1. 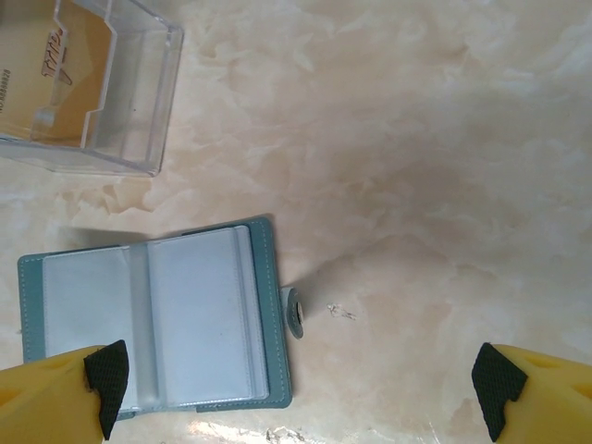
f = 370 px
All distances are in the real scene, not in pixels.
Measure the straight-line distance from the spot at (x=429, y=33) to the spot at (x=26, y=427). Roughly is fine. It comes to 233 millimeters.
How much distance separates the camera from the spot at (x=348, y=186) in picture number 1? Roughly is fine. About 203 millimeters.
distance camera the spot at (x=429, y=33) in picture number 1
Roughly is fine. The spot at (x=429, y=33) in picture number 1 sits about 201 millimeters away.
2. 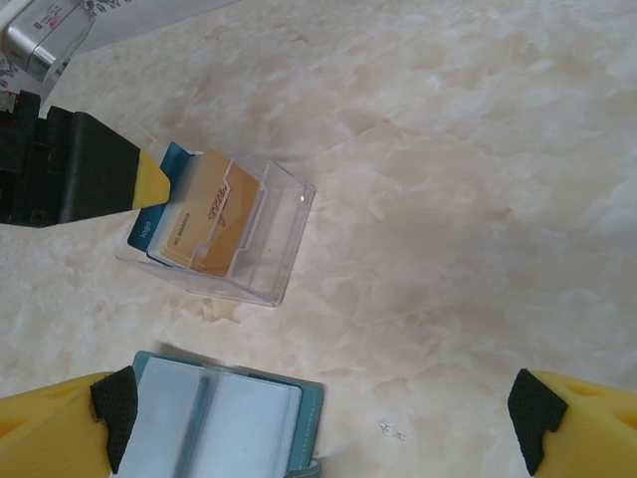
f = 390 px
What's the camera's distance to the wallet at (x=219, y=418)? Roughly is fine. 266 millimeters, roughly.
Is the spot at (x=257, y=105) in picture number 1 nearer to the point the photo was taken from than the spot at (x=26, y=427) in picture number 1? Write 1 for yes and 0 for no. 0
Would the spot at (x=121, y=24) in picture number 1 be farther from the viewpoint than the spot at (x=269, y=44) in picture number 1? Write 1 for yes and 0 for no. 1
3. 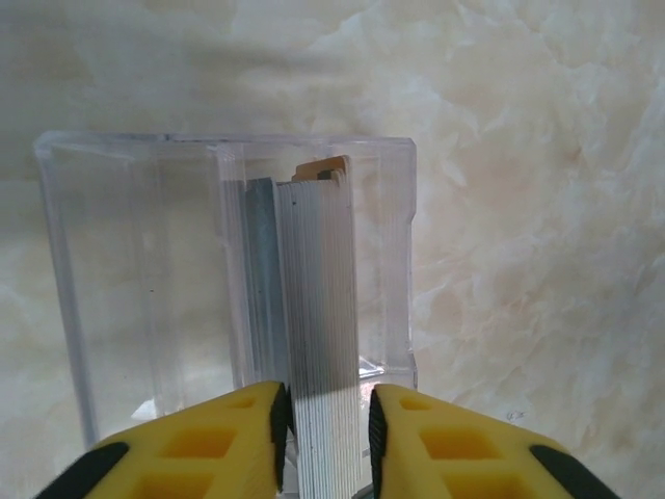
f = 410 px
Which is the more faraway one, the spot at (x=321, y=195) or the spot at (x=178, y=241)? The farther one is the spot at (x=178, y=241).
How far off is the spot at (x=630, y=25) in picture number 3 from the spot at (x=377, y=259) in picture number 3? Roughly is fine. I'd say 205 millimeters.
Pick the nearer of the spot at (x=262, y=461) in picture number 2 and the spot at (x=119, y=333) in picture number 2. Going with the spot at (x=262, y=461) in picture number 2.
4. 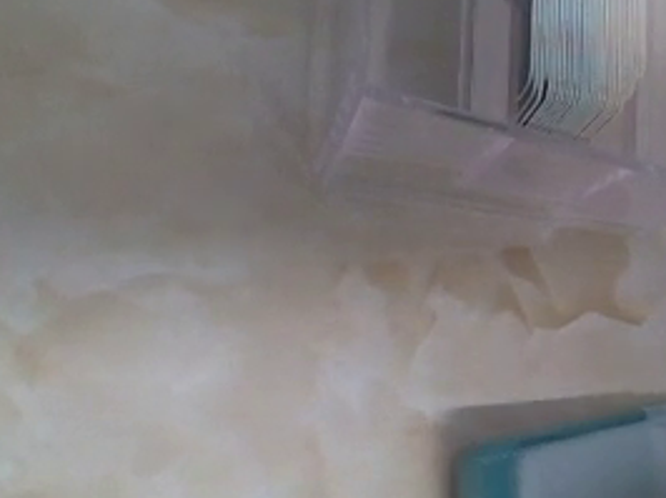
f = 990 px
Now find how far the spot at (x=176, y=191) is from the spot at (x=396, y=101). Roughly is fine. Somewhere around 57 millimeters.
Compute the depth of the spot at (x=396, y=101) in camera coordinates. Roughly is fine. It's 227 millimeters away.
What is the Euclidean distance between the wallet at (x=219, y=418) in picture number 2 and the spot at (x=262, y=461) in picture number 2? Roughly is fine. Close to 44 millimeters.
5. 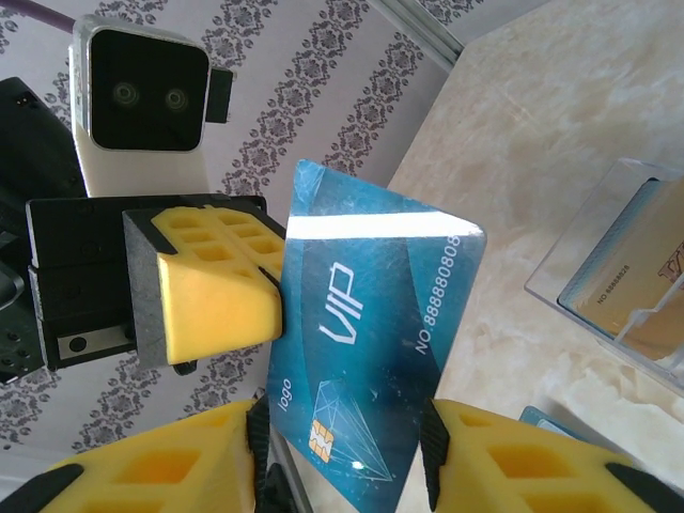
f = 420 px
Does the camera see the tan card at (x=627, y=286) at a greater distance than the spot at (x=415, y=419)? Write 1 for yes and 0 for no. 1
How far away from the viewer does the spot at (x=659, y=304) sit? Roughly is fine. 226 millimeters.
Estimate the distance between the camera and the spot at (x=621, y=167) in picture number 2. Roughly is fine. Close to 239 millimeters.
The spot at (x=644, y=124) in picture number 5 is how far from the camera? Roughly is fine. About 338 millimeters.
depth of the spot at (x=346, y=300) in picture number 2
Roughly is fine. It's 275 millimeters away.
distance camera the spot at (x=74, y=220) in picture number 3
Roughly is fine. The depth is 135 millimeters.
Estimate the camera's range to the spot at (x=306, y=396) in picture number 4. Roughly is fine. Looks like 211 millimeters.
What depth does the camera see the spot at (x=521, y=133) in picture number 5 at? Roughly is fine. The camera is 475 millimeters from the spot at (x=521, y=133) in picture number 5.
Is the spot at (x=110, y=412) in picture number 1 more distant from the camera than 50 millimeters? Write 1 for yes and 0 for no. 1
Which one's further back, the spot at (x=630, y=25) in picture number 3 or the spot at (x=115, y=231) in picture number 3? The spot at (x=630, y=25) in picture number 3 is further away.
